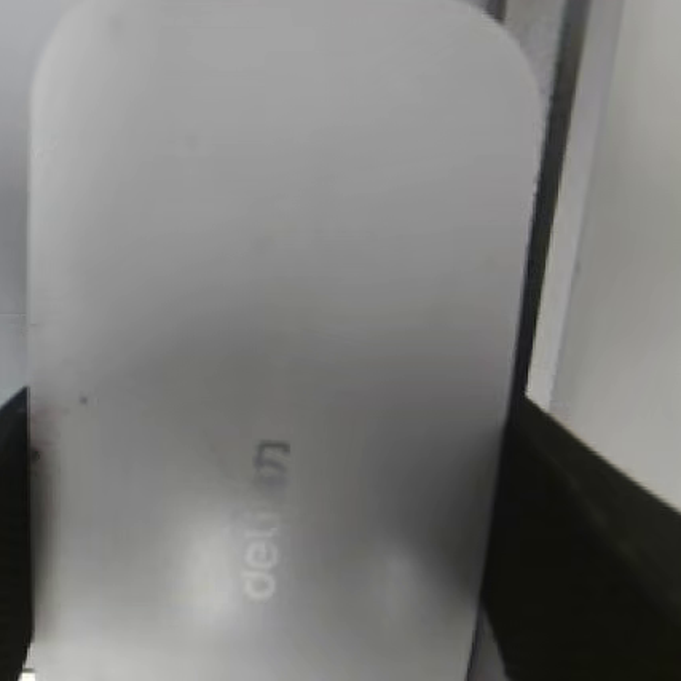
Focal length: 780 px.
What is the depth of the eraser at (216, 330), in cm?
9.4
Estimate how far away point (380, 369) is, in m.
0.10
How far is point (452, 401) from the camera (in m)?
0.10
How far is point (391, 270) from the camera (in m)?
0.09
